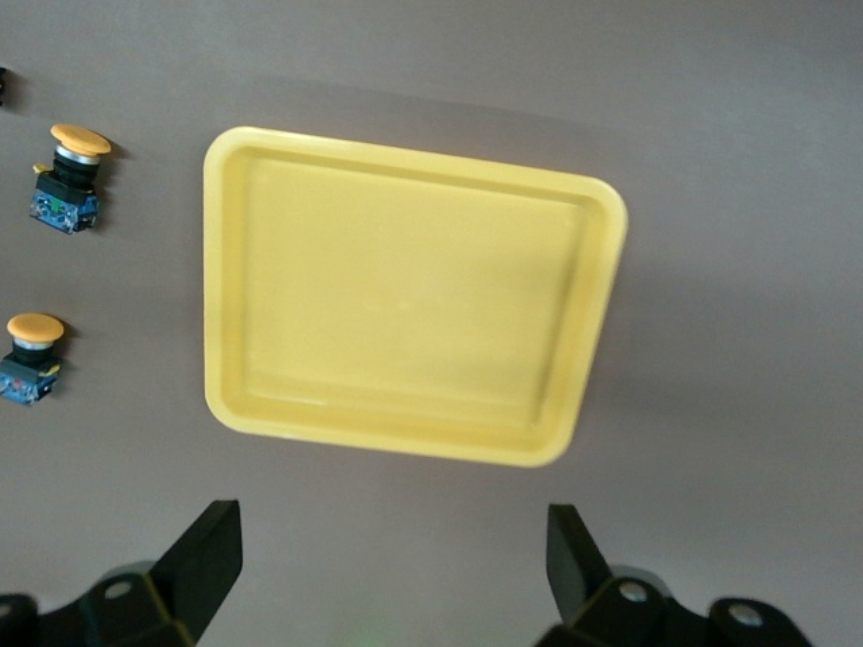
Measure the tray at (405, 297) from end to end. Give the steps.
Physical size ≈ 33.6 cm
Edge pixels: (204, 274), (601, 330)
Apparent size = sqrt((601 - 204)^2 + (330 - 274)^2) = 401 px
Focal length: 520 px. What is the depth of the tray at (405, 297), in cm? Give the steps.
Distance from the camera = focal length * physical size / apparent size = 520 * 33.6 / 401 = 43.6 cm
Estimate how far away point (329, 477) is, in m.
0.519
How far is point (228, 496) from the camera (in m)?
0.527
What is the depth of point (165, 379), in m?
0.486
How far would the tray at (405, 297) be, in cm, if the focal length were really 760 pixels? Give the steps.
Distance from the camera = focal length * physical size / apparent size = 760 * 33.6 / 401 = 63.7 cm
